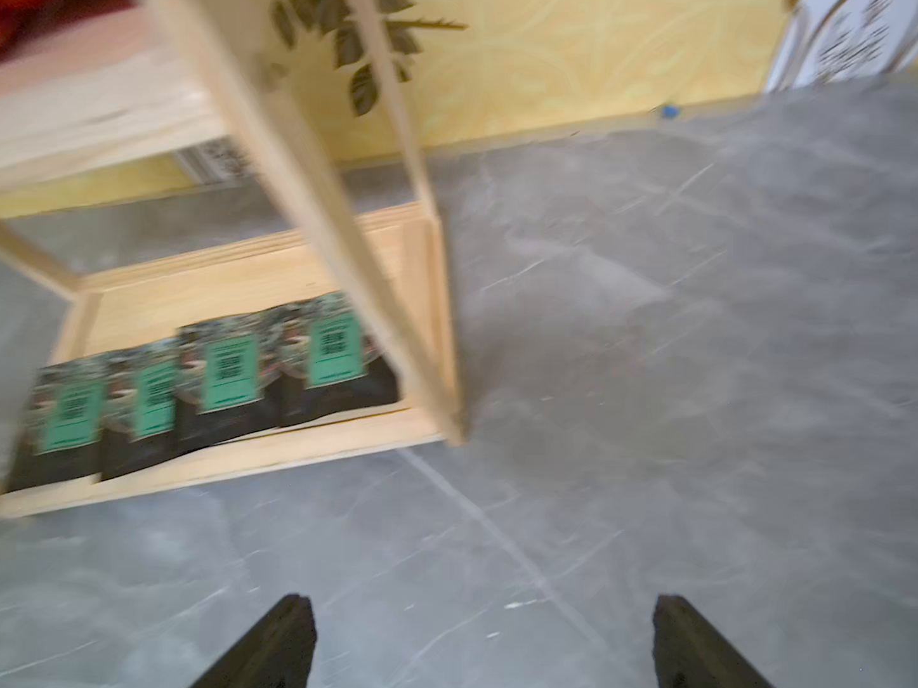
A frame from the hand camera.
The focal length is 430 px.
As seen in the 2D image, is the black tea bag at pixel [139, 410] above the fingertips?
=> Yes.
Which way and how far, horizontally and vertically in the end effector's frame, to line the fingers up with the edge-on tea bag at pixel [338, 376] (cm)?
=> 9.1 to the left, 3.7 down
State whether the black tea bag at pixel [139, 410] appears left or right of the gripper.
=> left
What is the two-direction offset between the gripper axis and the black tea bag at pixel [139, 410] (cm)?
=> 22.8 to the left, 6.0 down
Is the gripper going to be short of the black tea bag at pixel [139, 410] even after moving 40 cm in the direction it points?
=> No.
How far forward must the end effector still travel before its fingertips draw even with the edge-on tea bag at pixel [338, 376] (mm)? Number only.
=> 184
